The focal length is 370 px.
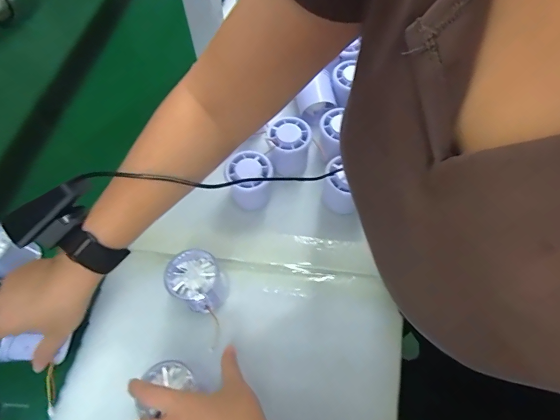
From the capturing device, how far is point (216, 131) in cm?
28.7

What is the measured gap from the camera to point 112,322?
1.352 feet

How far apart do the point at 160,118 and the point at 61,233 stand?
123mm

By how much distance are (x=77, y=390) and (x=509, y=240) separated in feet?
1.387

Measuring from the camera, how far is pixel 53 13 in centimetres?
68.4

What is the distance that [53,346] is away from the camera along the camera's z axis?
13.80 inches

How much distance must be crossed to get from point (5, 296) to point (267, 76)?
0.972ft

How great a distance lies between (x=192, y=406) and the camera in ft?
0.941

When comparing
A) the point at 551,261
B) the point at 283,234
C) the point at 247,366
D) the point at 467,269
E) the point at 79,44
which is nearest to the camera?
the point at 551,261

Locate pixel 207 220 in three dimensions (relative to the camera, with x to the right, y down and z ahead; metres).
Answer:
(-0.089, 0.012, 0.450)

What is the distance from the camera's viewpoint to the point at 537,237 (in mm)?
128

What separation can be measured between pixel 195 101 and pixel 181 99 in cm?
1.2

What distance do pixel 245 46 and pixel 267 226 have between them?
9.60 inches

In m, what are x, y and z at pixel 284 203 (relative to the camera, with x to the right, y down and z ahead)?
(0.006, -0.009, 0.469)

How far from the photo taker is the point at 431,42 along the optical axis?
14.6 centimetres

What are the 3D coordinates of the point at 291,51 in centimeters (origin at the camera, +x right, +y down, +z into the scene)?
(0.8, -11.1, 25.5)

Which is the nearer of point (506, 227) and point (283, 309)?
point (506, 227)

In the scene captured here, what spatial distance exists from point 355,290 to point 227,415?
0.208 meters

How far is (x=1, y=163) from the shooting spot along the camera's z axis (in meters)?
0.497

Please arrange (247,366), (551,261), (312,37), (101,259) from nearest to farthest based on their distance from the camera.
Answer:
(551,261)
(312,37)
(101,259)
(247,366)

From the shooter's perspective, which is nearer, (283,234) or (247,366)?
(247,366)

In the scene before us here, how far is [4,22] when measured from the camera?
0.630m

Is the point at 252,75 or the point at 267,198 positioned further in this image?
the point at 267,198
